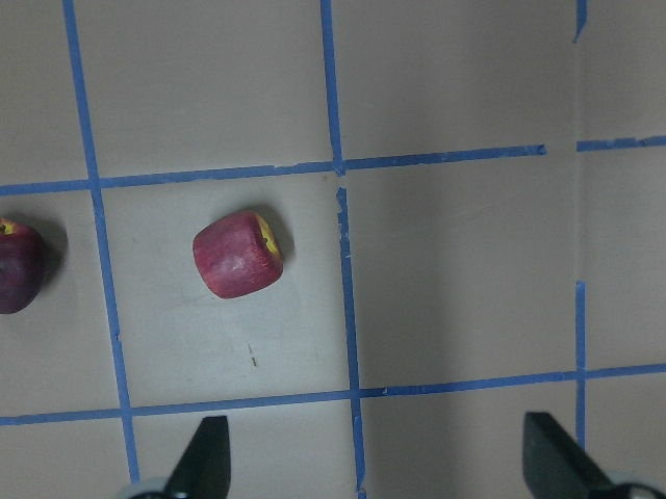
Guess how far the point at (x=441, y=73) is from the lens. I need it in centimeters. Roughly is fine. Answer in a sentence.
The distance between the lens and the point at (x=441, y=73) is 46 centimeters.
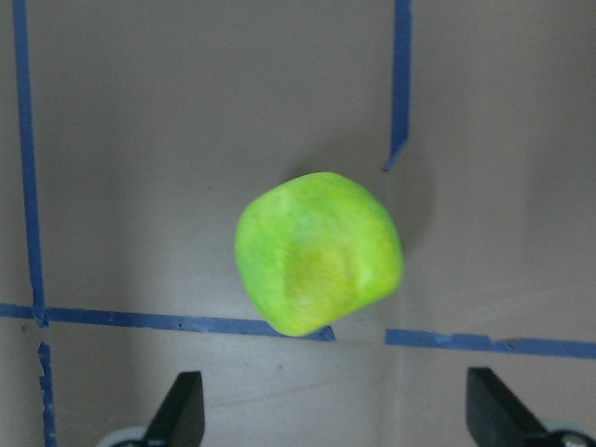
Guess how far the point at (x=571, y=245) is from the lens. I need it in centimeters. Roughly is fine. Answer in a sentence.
The distance between the lens and the point at (x=571, y=245) is 24 centimeters.
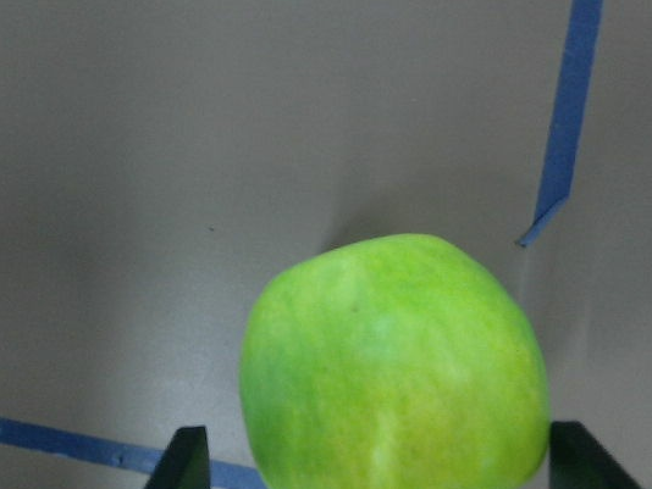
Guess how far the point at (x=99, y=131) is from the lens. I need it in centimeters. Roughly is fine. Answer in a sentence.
The distance between the lens and the point at (x=99, y=131) is 21 centimeters.
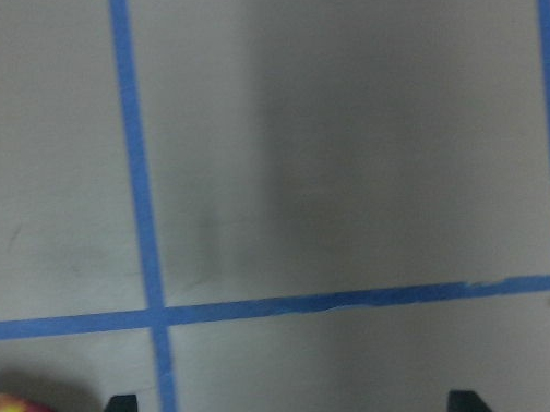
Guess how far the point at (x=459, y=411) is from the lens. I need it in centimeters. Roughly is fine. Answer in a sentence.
The distance between the lens and the point at (x=459, y=411) is 14 centimeters.
